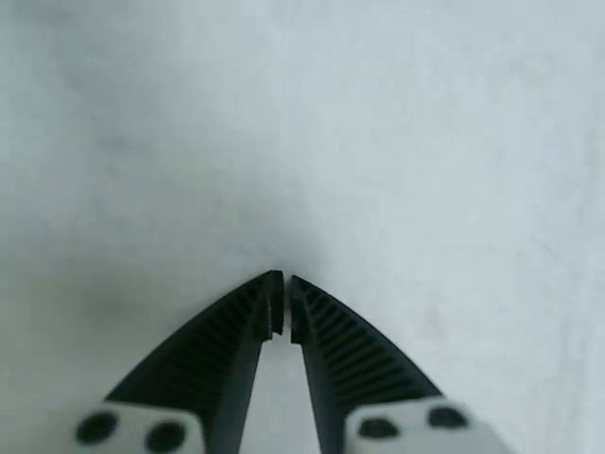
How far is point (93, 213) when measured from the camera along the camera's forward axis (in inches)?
4.95

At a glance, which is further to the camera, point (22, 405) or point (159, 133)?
point (22, 405)

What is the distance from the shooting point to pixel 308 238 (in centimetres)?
14.2

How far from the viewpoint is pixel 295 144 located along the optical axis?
132mm

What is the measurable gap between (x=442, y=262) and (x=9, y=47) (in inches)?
5.87

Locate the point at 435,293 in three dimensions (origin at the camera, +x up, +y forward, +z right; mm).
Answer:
(-25, 162, 47)

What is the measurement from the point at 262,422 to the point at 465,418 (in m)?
0.100

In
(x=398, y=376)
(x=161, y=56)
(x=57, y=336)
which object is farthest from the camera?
(x=57, y=336)

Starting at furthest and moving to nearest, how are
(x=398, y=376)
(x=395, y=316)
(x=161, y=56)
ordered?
(x=395, y=316)
(x=161, y=56)
(x=398, y=376)

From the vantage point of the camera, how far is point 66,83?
11.5 cm

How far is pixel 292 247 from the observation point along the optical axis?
0.141 meters

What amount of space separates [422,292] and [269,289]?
68mm

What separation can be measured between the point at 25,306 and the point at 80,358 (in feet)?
0.078

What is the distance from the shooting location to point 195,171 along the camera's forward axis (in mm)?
126

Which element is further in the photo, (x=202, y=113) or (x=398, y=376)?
(x=202, y=113)

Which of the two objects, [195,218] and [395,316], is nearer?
[195,218]

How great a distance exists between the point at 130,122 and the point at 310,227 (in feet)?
0.203

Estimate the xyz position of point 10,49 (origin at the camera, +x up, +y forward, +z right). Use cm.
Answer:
(4.6, 11.0, -7.8)

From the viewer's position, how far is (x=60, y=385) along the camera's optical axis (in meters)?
0.142

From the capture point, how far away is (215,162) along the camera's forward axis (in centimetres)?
12.6

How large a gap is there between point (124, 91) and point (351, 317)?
0.283ft

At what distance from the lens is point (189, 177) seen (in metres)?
0.126

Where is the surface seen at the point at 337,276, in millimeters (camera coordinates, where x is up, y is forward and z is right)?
(-17, 149, 9)
